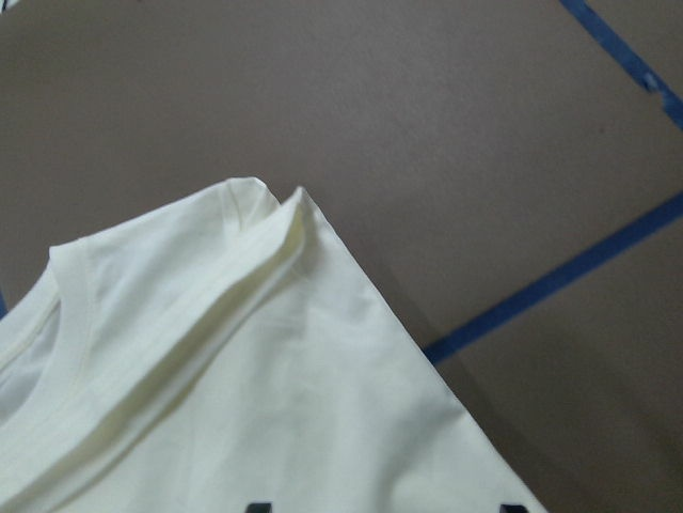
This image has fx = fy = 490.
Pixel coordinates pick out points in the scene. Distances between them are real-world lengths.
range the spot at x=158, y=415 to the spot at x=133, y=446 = 0.022 m
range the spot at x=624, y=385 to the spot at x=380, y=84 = 0.203 m
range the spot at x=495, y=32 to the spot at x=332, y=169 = 0.120 m
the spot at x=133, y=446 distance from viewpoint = 0.277 m
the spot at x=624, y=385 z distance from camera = 0.224 m
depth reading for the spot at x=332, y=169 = 0.287 m
